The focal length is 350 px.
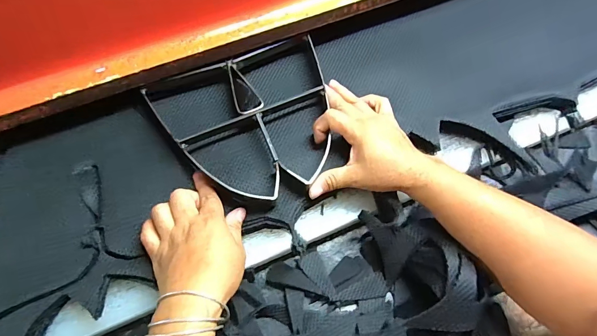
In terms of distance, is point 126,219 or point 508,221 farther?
point 126,219

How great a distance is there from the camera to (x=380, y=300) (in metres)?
0.408

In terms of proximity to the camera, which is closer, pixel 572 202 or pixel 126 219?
pixel 126 219

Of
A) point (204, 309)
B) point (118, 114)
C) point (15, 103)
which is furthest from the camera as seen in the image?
point (118, 114)

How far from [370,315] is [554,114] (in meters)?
0.366

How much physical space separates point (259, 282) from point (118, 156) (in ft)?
0.729

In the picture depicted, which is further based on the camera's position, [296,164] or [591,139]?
[591,139]

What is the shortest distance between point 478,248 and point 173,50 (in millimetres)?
384

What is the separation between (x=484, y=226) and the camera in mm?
341

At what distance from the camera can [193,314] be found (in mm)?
284

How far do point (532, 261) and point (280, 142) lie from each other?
0.926ft

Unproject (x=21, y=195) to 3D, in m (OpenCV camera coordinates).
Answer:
(-0.302, 0.030, 0.381)

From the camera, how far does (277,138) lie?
42.4cm

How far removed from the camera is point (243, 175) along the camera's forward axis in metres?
0.405

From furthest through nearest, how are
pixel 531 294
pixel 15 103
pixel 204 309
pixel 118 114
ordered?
1. pixel 118 114
2. pixel 15 103
3. pixel 531 294
4. pixel 204 309

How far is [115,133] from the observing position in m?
0.416

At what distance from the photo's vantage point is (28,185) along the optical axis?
386 millimetres

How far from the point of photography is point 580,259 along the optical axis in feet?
0.979

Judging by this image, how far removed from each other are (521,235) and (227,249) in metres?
0.275

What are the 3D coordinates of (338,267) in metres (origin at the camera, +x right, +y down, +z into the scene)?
(0.048, 0.120, 0.423)

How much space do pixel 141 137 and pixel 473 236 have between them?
38.0cm

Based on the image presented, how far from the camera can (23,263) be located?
1.189 ft

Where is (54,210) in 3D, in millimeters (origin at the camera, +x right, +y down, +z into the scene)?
(-266, 46, 381)
